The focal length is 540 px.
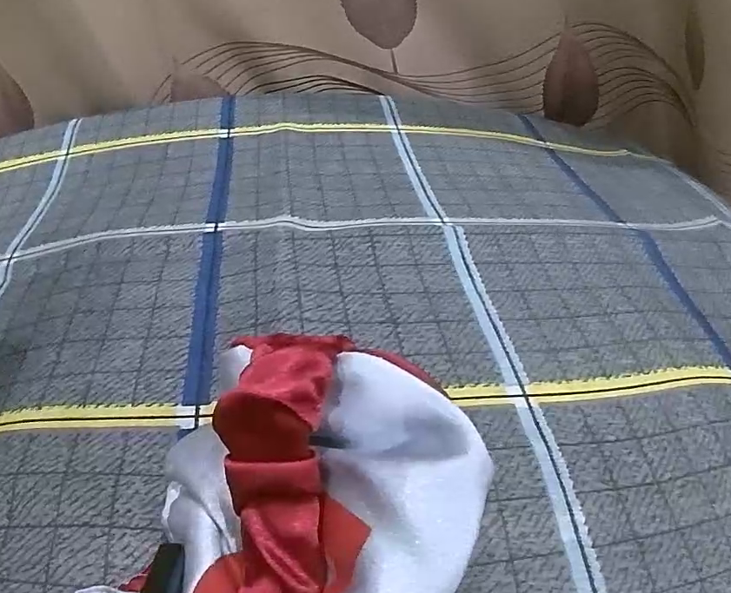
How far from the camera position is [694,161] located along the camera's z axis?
1.248 feet

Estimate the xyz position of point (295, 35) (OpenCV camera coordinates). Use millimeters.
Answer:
(-39, -183, 337)

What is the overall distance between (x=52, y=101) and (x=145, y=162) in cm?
10.8

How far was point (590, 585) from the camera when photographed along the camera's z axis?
0.366 ft

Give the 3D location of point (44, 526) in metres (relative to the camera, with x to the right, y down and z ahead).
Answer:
(-0.085, 0.058, 0.114)

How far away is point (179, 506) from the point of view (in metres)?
0.102

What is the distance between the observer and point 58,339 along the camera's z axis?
0.568 ft

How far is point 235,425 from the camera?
0.315 ft

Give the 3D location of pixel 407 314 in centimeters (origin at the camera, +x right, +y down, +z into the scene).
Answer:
(1.5, 0.6, 19.0)

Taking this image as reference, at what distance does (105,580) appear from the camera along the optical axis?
4.09 inches

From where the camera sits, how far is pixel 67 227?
239mm

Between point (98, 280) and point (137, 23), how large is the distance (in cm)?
20.8

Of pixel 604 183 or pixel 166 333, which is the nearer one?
pixel 166 333

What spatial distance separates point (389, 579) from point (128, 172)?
0.908ft

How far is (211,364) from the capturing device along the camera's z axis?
0.166 m

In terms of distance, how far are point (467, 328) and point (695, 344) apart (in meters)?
0.099

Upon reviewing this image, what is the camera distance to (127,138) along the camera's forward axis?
306 millimetres

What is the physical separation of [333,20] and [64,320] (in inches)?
10.64

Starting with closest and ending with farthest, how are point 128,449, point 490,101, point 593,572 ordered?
point 593,572 < point 128,449 < point 490,101

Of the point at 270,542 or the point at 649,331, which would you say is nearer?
the point at 270,542

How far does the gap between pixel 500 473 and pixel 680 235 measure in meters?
0.200

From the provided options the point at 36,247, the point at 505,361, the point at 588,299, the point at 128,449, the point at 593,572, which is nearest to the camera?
the point at 593,572

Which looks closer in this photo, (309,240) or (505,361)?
(505,361)
